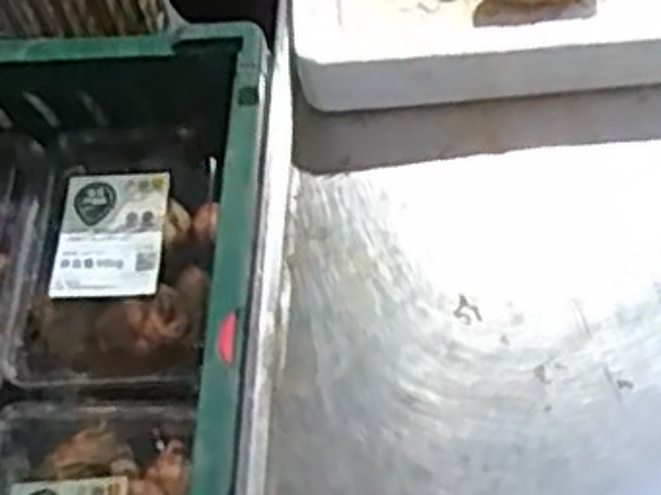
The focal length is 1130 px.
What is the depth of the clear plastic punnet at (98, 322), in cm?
65.8
